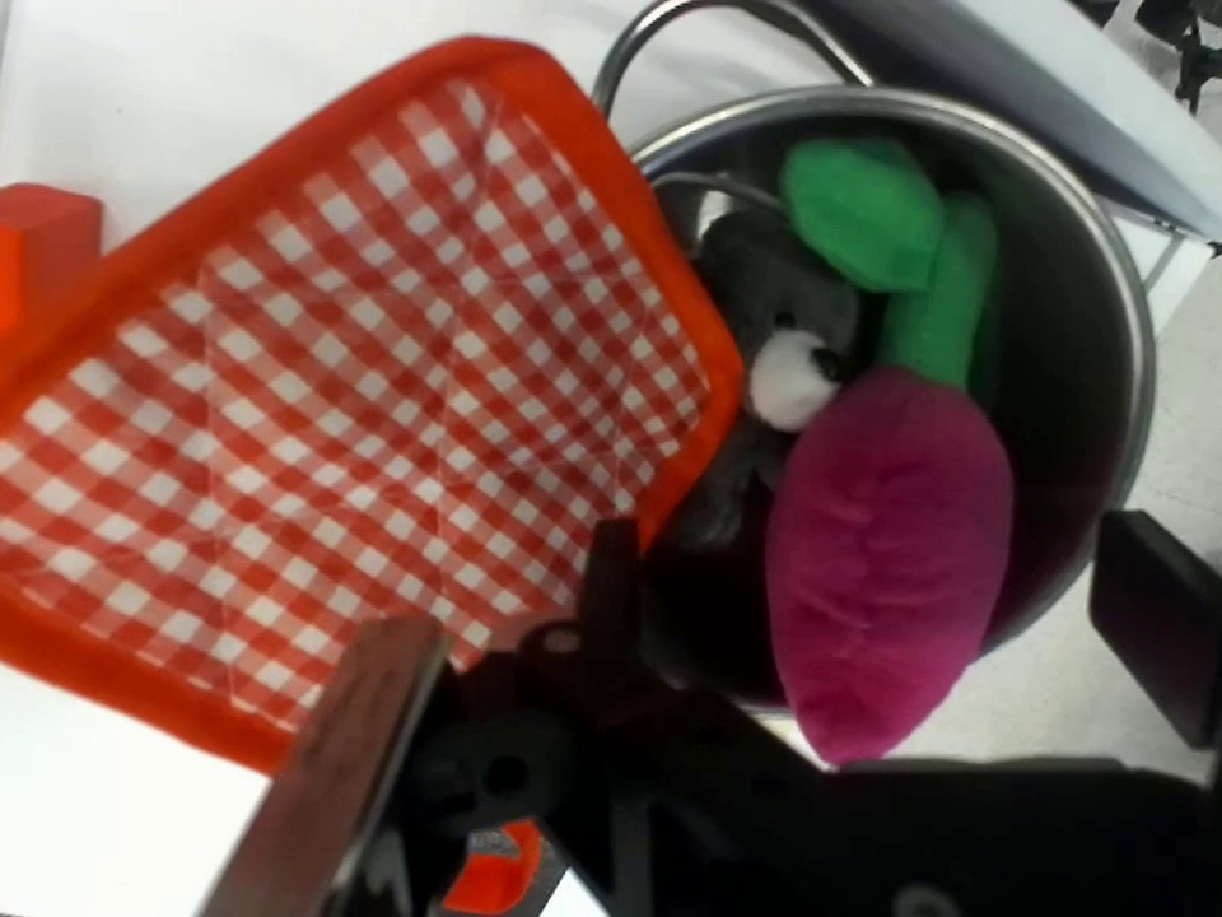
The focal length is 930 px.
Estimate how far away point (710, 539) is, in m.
0.198
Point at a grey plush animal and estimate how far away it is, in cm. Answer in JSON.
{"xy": [784, 297], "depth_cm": 18.5}
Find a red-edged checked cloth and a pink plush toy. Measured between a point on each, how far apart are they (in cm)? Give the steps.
Red-edged checked cloth: pixel (387, 371), depth ~ 13.6 cm
Pink plush toy: pixel (891, 517), depth ~ 15.8 cm
Gap in the image plane ~ 8.1 cm
Depth gap = 15.8 - 13.6 = 2.2 cm
Straight-line distance = sqrt(gap in the image plane**2 + depth gap**2) = sqrt(8.1**2 + 2.2**2) = 8.4 cm
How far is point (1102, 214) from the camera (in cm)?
15.8
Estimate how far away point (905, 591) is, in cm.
15.8
